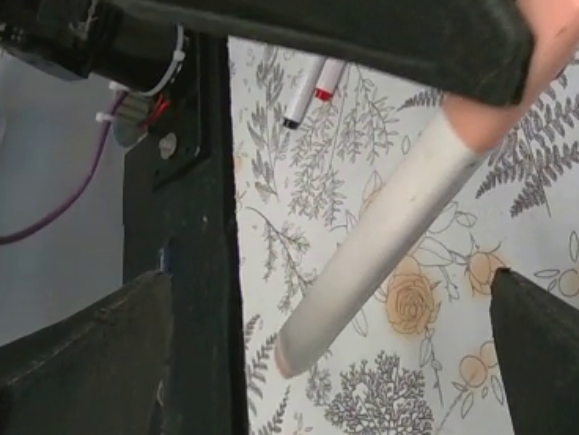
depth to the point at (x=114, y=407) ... 4.5 in
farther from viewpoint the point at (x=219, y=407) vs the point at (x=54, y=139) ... the point at (x=54, y=139)
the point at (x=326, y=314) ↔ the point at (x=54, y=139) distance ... 23.0 in
